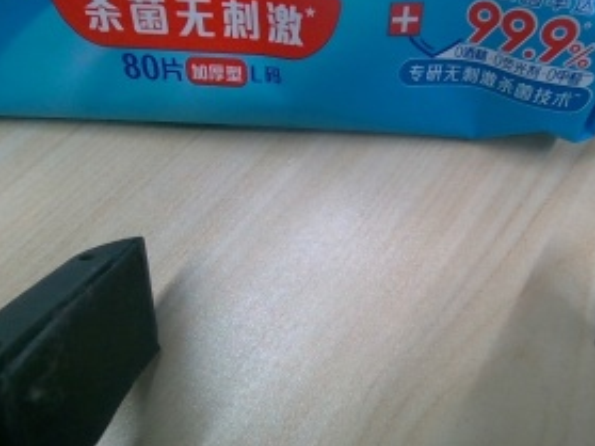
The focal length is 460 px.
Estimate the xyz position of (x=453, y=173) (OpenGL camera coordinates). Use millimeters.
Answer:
(39, 12, -114)

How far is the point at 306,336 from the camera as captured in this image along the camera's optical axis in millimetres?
98

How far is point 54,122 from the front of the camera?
0.419 ft

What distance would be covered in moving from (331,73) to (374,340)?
0.192ft

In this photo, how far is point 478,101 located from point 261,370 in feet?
0.25

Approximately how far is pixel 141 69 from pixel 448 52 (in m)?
0.07

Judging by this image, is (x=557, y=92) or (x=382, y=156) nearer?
(x=557, y=92)

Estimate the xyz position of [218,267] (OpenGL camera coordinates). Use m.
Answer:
(-0.018, -0.010, -0.106)

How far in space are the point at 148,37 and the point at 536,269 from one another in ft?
0.33

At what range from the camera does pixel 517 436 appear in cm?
8.7

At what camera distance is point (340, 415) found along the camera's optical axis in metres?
0.09

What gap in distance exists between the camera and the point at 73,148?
0.406ft

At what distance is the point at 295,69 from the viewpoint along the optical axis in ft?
0.33

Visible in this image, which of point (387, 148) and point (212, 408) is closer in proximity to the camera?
point (212, 408)

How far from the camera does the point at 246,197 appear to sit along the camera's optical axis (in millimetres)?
114

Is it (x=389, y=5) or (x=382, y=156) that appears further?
(x=382, y=156)

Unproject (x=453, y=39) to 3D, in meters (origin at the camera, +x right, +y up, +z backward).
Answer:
(0.032, 0.038, -0.092)

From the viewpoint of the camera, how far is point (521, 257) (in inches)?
4.05

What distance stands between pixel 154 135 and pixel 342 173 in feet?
0.17

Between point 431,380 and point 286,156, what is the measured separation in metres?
0.06

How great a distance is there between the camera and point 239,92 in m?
0.11
